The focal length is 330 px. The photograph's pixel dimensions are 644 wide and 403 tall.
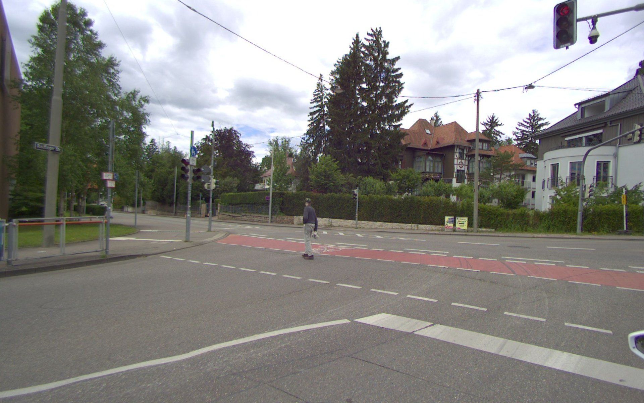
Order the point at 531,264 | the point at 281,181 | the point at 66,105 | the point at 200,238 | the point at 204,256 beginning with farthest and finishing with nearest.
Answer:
the point at 281,181
the point at 66,105
the point at 200,238
the point at 204,256
the point at 531,264

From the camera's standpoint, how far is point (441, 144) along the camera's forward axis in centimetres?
5264

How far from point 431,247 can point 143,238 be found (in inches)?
429

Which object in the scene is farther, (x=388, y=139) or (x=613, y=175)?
(x=388, y=139)

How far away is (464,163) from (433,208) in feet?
94.6

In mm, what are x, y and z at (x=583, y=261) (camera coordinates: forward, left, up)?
(9014, -7074, -1508)

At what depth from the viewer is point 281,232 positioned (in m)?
17.1

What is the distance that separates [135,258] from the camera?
9.15 metres

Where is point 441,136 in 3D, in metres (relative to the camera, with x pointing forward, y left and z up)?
(54.12, -19.24, 10.67)

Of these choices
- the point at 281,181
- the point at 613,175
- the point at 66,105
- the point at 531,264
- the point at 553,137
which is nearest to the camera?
the point at 531,264

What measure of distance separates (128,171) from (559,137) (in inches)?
1617

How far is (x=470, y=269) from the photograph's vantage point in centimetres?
773

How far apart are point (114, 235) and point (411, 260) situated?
11731mm

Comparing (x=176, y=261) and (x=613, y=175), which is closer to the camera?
(x=176, y=261)

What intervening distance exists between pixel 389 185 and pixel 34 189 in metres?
30.3

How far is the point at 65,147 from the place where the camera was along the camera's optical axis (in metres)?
16.5

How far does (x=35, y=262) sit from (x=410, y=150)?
5193cm

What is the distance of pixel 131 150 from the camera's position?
19975 millimetres

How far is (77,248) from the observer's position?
10012 mm

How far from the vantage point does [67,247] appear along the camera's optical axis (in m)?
10.1

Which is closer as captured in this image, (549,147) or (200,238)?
(200,238)

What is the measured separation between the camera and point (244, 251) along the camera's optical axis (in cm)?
1018

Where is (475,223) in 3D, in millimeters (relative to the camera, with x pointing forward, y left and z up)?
(24300, -11088, -1377)
